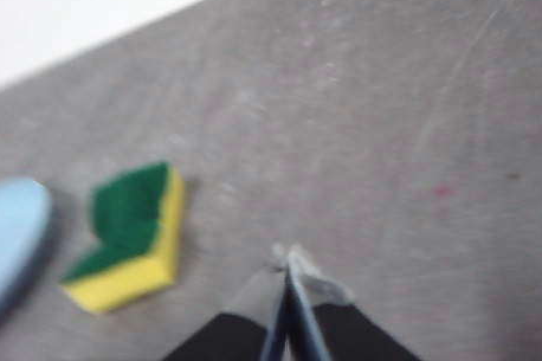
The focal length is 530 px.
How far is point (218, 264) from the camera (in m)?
0.333
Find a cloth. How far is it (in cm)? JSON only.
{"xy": [131, 237], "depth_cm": 33.8}
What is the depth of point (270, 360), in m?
0.096
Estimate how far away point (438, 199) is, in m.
0.292
